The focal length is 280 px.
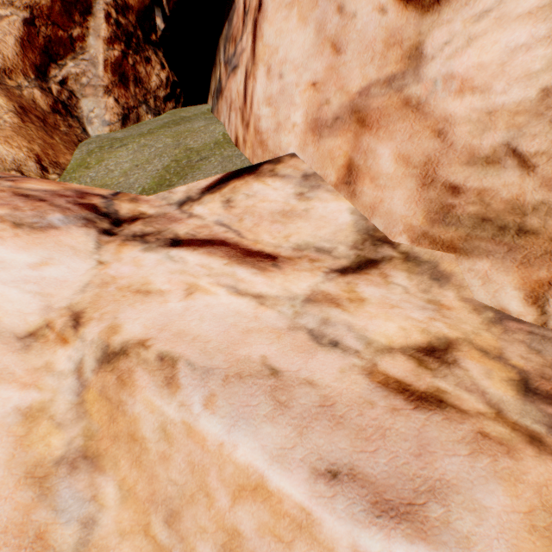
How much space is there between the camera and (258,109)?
6.05 m

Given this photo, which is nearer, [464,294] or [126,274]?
[464,294]

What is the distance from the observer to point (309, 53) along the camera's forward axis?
464cm

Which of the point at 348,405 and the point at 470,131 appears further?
the point at 470,131

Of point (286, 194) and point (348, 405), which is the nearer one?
point (348, 405)

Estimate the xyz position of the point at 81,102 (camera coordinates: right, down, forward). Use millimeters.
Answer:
(-6403, -5721, 9086)

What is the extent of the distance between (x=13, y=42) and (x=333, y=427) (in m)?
11.5

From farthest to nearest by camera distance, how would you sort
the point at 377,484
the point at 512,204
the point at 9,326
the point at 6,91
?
1. the point at 6,91
2. the point at 9,326
3. the point at 512,204
4. the point at 377,484

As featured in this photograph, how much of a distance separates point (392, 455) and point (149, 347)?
7.05 ft

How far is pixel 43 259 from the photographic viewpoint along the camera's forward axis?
3422 millimetres

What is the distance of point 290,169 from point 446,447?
4.43m

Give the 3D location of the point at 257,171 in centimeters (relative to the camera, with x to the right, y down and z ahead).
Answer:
(-34, -191, 504)

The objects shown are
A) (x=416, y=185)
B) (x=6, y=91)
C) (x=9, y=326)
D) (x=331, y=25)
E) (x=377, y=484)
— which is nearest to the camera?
(x=377, y=484)

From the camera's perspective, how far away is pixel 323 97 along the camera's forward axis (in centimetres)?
448

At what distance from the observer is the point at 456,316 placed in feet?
9.36

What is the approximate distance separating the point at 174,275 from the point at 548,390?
12.2 ft

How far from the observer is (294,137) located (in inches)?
203

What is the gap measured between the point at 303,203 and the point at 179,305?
2.47m

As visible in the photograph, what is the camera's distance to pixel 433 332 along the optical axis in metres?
2.66

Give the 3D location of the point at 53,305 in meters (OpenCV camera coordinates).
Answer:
(-2.48, 0.33, 3.08)

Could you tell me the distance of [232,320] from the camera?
2.85m

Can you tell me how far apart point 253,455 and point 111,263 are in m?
2.94

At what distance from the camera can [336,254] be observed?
146 inches
